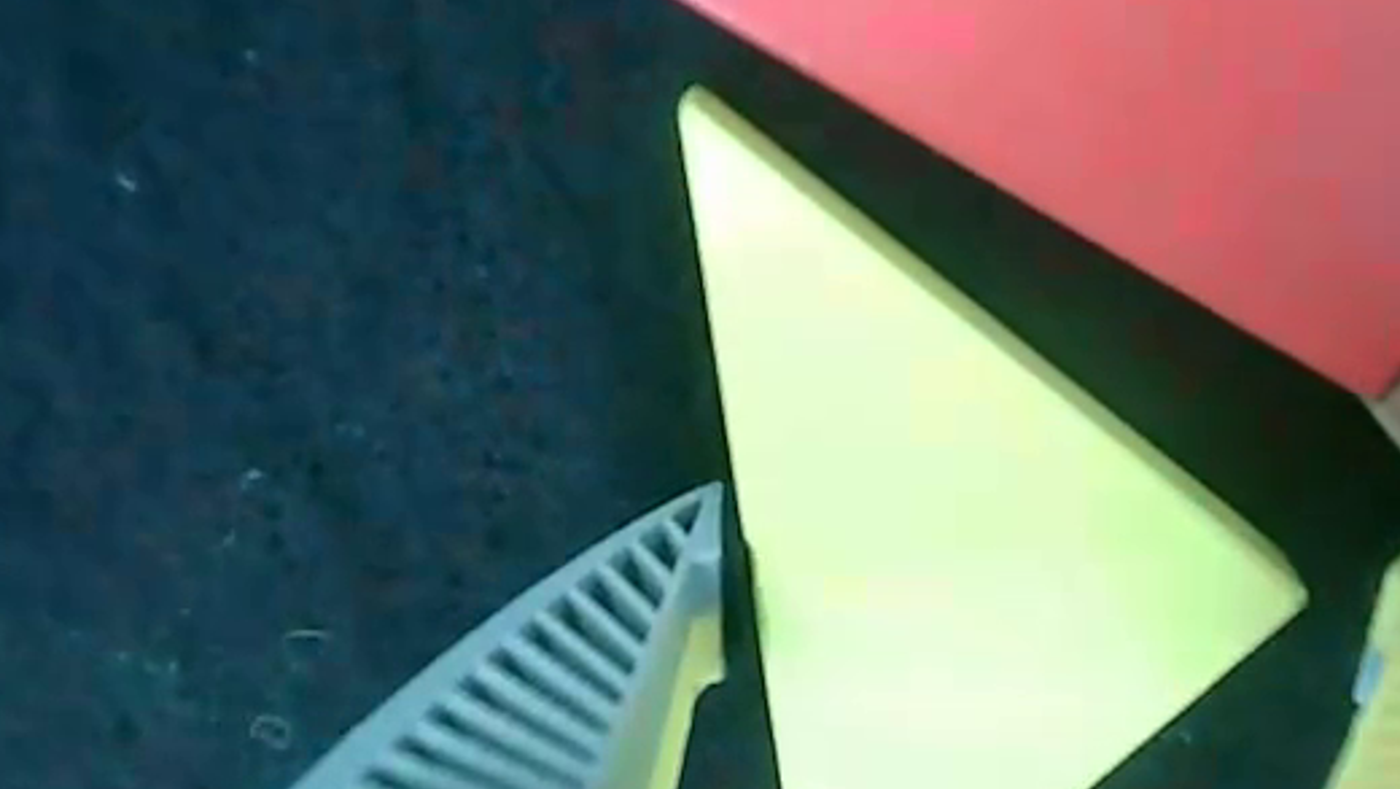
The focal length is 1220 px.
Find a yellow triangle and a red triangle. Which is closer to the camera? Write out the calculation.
Yellow triangle: at (1000, 591), depth ≈ 11.3 cm
Red triangle: at (1210, 82), depth ≈ 9.0 cm
Depths: 9.0 < 11.3
Answer: red triangle
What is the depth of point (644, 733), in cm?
9.6
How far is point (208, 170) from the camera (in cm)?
10.5
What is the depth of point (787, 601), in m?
0.115
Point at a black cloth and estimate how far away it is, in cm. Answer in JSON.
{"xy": [335, 343], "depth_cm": 11.0}
